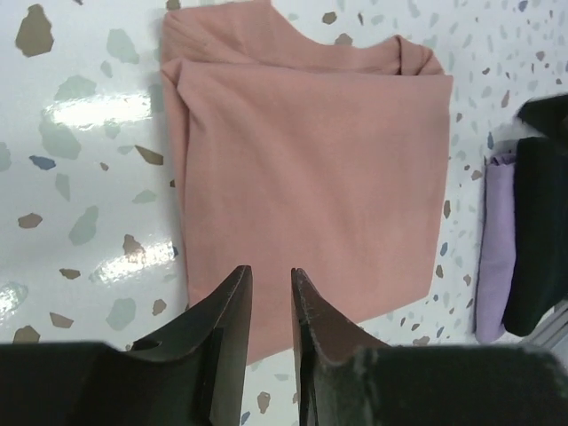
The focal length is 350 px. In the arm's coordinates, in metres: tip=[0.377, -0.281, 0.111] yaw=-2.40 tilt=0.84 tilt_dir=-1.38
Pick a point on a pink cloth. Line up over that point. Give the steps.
Pink cloth: at (311, 145)
Where the gripper would land: (206, 234)
Offset right in the picture ~ 0.072 m
Offset up in the picture ~ 0.058 m
Picture right, in the arm's axes = (cos(yaw), sin(yaw)) = (cos(-2.40), sin(-2.40)) = (-0.737, -0.675)
Picture up, in the arm's axes = (-sin(yaw), cos(yaw)) = (0.675, -0.737)
Move = offset right * picture right + offset up * picture up = 0.072 * (-0.737, -0.675) + 0.058 * (0.675, -0.737) = (-0.014, -0.091) m
Target = tip + move = (0.377, -0.281) + (-0.014, -0.091) = (0.363, -0.372) m
Length of the move = sqrt((-0.014)**2 + (-0.091)**2) = 0.092 m
Lined up already (within 0.02 m)? 0.092 >= 0.02, so no
